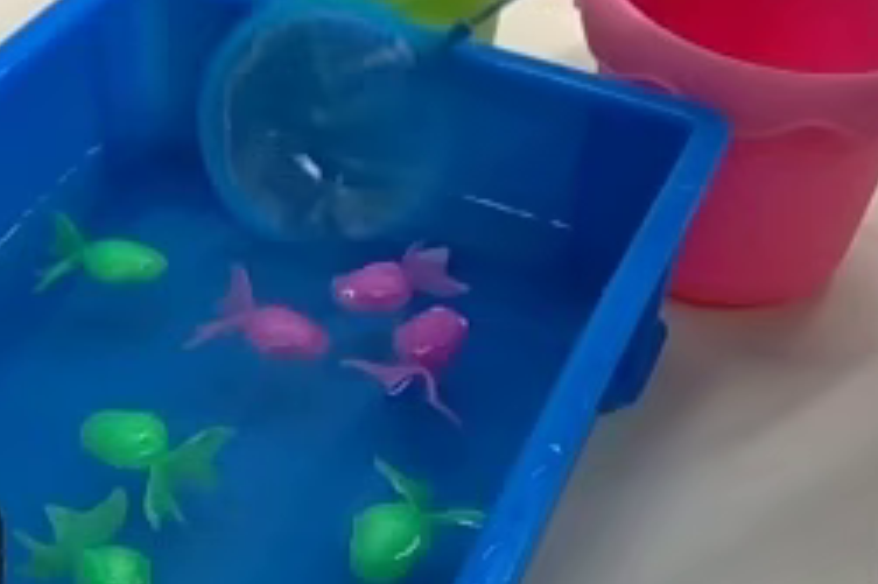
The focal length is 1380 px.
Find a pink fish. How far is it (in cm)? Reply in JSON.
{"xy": [376, 288], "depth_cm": 40.4}
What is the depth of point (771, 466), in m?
0.397
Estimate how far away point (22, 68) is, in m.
0.382
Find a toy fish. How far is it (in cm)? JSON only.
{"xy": [120, 438], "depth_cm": 35.0}
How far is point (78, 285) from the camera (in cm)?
40.1
